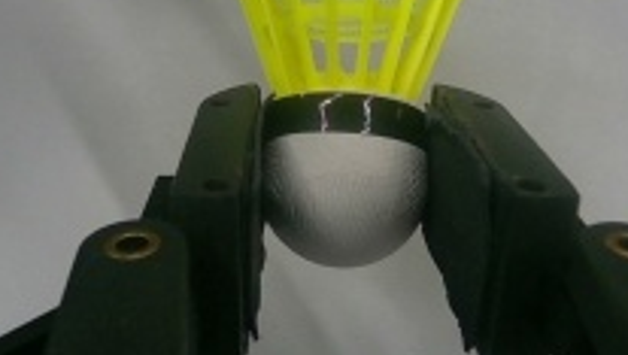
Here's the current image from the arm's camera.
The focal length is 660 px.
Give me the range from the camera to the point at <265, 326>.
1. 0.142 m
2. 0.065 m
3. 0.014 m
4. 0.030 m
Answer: 1
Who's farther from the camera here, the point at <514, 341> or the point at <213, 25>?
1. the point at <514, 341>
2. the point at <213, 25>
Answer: 2
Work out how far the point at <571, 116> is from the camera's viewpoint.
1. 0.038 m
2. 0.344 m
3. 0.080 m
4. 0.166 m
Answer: 4
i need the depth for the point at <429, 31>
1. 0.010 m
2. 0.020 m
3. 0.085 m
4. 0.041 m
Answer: 3
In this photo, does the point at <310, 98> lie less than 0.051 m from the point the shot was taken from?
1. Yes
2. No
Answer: 2
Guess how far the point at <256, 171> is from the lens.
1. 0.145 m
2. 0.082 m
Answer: 2
